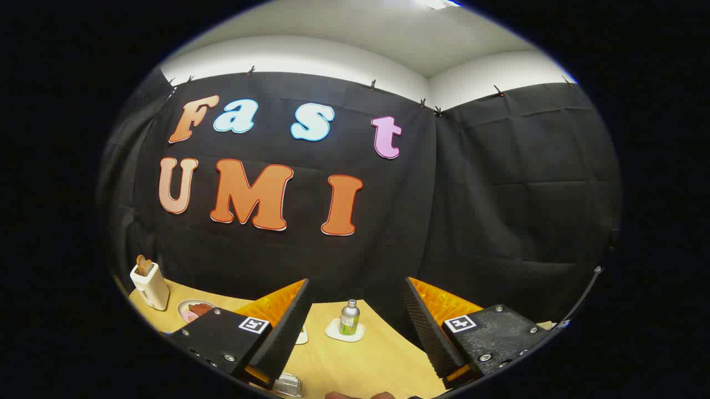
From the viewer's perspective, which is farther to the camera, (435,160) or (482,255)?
(435,160)

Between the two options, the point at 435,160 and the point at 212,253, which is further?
the point at 435,160

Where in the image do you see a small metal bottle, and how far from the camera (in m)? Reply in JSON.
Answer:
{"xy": [349, 317], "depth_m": 0.428}

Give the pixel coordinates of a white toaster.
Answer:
(150, 285)

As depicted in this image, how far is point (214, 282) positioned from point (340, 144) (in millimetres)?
928

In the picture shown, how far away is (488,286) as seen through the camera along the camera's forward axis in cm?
53.8

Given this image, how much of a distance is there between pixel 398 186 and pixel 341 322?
711 mm

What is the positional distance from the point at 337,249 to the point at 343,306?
283 mm

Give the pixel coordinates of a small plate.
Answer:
[191,310]

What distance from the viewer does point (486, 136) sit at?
64.0 cm

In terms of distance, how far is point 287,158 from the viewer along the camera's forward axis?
26.41 inches

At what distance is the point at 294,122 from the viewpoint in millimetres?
670

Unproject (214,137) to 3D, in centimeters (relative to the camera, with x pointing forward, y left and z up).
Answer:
(53.8, 61.8, 34.3)

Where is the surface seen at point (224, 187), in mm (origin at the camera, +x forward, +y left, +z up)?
(575, 535, 90)

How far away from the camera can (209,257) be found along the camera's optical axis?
0.549m

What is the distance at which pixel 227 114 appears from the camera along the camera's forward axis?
0.544 m

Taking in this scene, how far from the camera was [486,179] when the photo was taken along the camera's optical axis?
65.0cm

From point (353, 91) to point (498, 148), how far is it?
774mm

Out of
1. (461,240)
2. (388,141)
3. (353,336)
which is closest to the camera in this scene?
(353,336)

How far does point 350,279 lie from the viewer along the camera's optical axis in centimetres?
79.0

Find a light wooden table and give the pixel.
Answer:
[355, 360]
